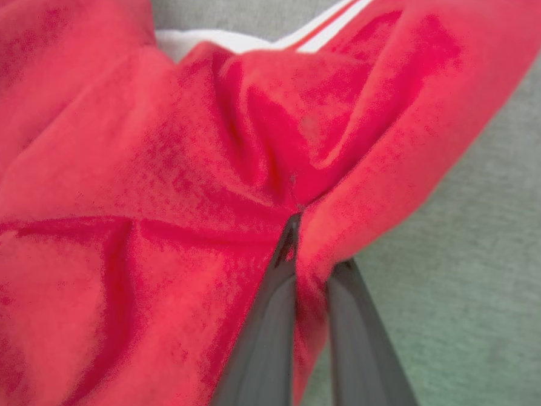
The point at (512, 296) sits 8 cm from the camera.
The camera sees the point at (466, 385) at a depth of 8 cm.
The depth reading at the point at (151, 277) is 11 cm.
